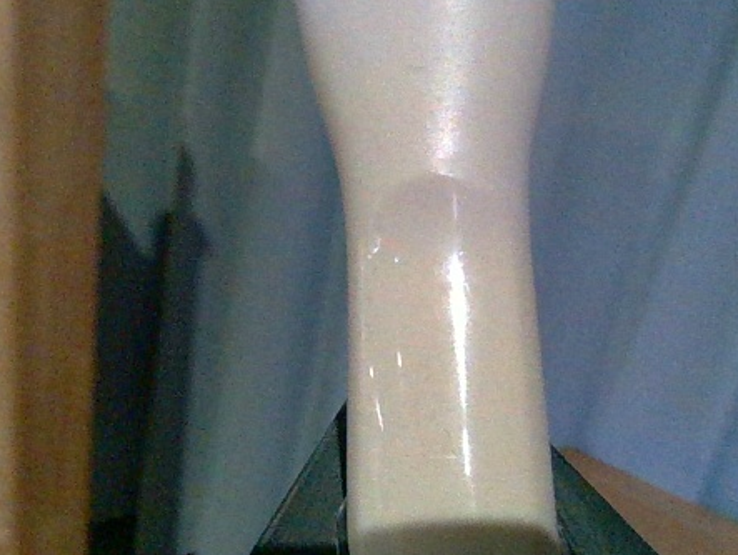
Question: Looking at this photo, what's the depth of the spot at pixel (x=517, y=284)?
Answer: The image puts the spot at pixel (x=517, y=284) at a depth of 7.8 cm.

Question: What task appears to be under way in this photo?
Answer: The gripper appears to be handling or approaching a smooth, glossy, cream-coloured object.

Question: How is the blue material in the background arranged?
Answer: Hanging in loose folds

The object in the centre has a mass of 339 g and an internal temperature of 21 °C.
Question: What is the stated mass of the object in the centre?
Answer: 339 g

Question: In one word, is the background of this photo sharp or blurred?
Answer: Blurred

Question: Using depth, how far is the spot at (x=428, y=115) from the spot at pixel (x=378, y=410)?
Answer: Measured point to point, the spot at (x=428, y=115) and the spot at pixel (x=378, y=410) are 3.6 cm apart.

